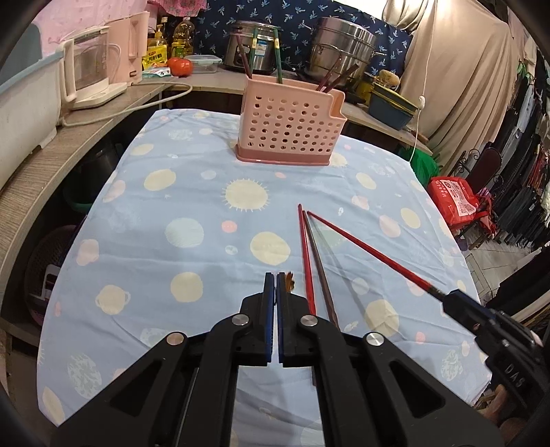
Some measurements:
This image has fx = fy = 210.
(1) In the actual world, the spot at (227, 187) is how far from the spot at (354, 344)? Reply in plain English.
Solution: Around 10.9 inches.
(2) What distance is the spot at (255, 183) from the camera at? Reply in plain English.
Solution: Looks like 12.7 inches.
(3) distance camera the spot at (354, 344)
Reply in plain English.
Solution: About 2.7 inches.
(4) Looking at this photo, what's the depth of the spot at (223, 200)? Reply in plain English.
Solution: 11.3 inches or so.
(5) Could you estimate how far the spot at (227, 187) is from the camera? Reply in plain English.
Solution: I'd estimate 12.0 inches.
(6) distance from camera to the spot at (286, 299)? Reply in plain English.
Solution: Roughly 3.7 inches from the viewpoint.
